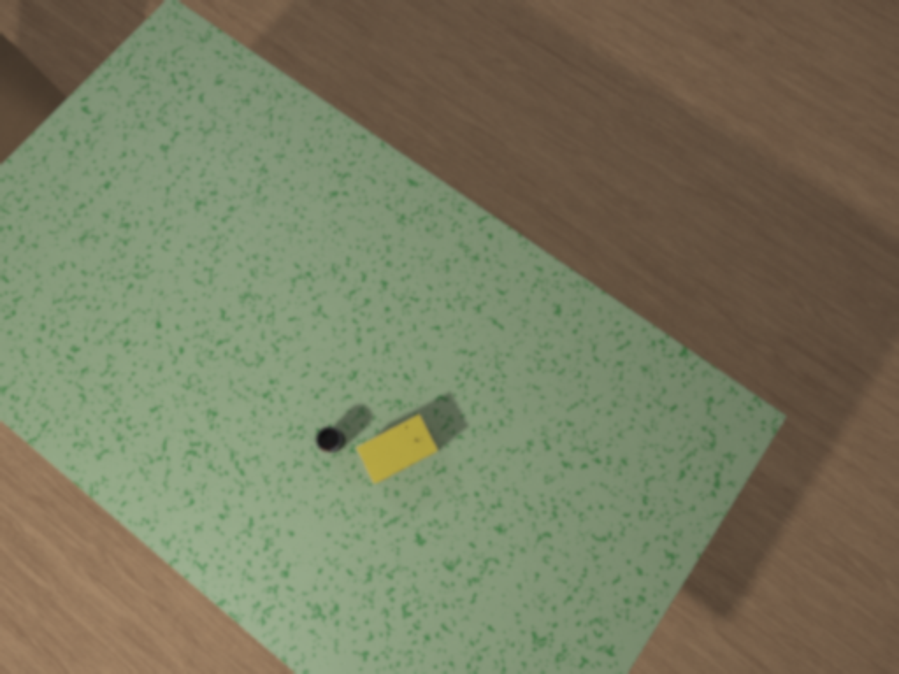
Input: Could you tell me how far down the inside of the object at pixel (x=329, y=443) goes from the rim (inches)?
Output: 2.3 inches
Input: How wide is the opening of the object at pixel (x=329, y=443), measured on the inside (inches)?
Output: 1.7 inches
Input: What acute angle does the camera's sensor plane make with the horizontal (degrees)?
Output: 13 degrees
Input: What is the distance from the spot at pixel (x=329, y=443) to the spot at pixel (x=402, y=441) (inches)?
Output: 6.3 inches
